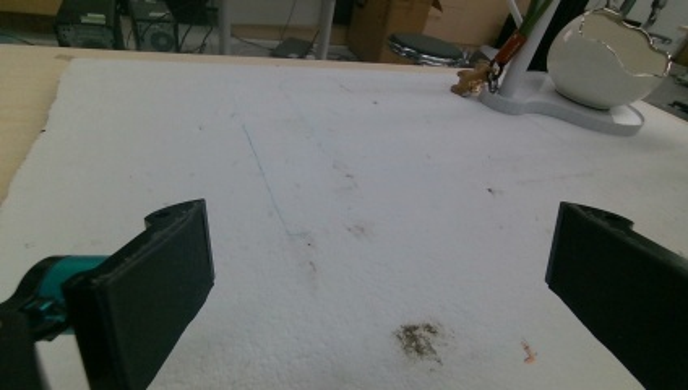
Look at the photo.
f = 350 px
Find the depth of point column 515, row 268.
0.21 m
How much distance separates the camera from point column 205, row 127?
0.27 m
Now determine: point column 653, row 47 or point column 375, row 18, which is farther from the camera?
point column 375, row 18
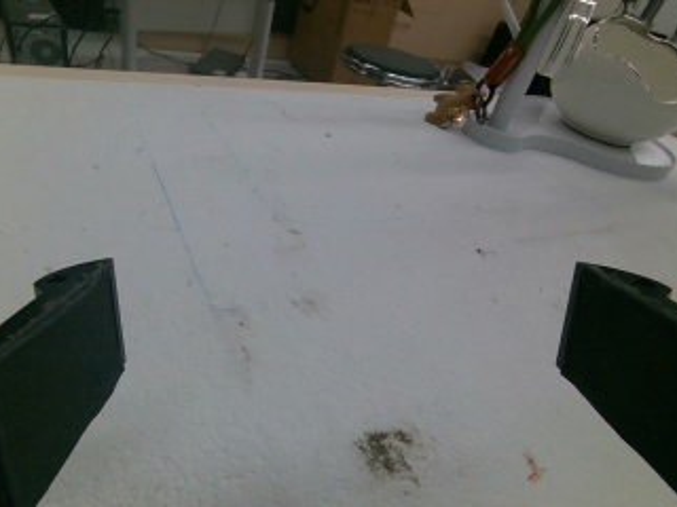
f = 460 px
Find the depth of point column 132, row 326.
0.17 m
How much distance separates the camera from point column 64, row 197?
0.22 m
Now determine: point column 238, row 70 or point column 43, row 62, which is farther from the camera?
point column 238, row 70
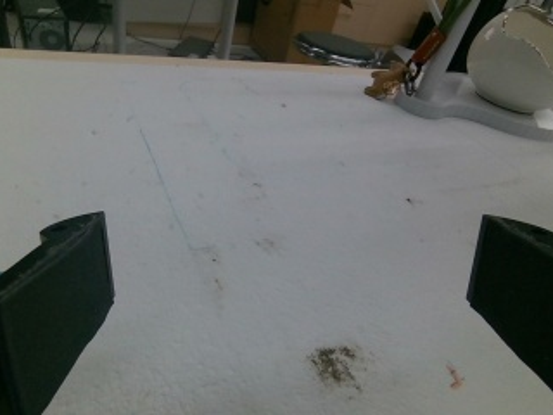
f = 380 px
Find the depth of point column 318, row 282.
0.19 m
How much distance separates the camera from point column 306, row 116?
0.36 m
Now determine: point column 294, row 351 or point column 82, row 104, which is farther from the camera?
point column 82, row 104
